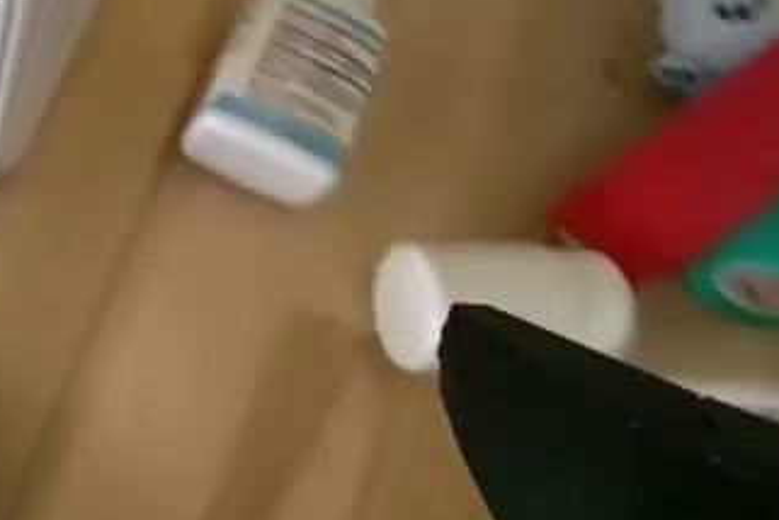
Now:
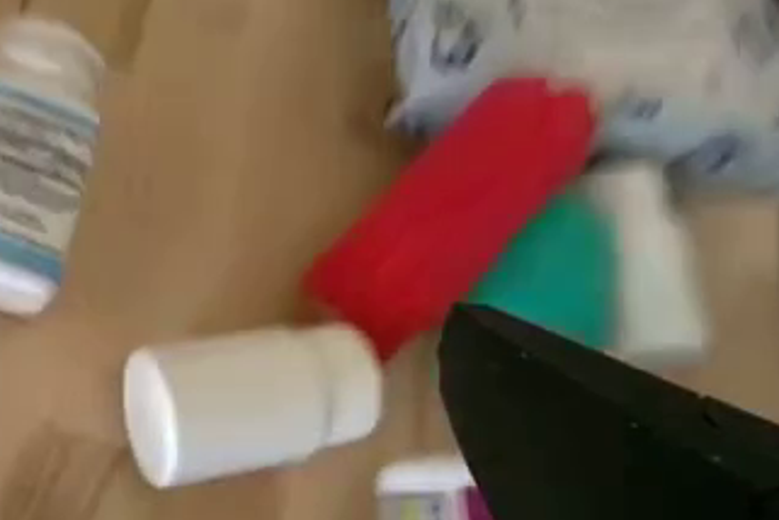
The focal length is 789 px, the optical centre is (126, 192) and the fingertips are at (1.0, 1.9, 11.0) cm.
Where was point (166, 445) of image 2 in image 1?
[424, 330]
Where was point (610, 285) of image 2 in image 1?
out of view
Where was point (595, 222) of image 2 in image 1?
out of view
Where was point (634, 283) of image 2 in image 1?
out of view
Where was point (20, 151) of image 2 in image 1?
[318, 53]
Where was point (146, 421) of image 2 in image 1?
[403, 308]
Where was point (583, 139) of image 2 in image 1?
out of view
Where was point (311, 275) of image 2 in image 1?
[568, 200]
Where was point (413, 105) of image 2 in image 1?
[690, 52]
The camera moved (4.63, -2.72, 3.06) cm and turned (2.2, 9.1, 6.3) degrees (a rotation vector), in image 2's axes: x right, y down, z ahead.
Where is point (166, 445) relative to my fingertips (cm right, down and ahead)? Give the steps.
Match in image 1: (424, 330)
Lens distortion: small
With the camera's turn undone = (424, 330) rotated by (-2.2, -9.1, -6.3) degrees = (304, 329)
Shift in x = 304 - 166 = 138 px
Pixels from centre = 304 - 126 = 178 px
Depth = (focal length × move right - pixels from centre × move ahead) / shift = (789 × 4.63 - 178 × 3.06) / 138 = (3653.07 - 544.68) / 138 = 3108.39 / 138 = 22.5 cm
Right of the camera = (x - centre x) × depth / focal length = (166 - 126) × 22.5 / 789 = 1.1 cm
Down from the camera = (y - centre y) × depth / focal length = (445 - 192) × 22.5 / 789 = 7.2 cm
Offset = (right, down, depth) - fingertips = (1.1, 7.2, 22.5) - (1.0, 1.9, 11.0) = (0.1, 5.3, 11.5) cm
If I closed now, would that point be between the fingertips? no
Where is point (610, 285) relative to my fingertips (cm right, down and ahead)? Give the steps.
Match in image 1: out of view, so can't triangulate
Estimated depth ≈ 27.2 cm
Right of the camera ≈ 16.9 cm
Down from the camera ≈ 3.3 cm
Offset = (right, down, depth) - fingertips = (16.9, 3.3, 27.2) - (1.0, 1.9, 11.0) = (15.9, 1.4, 16.2) cm
If I closed now, would that point be between the fingertips? no
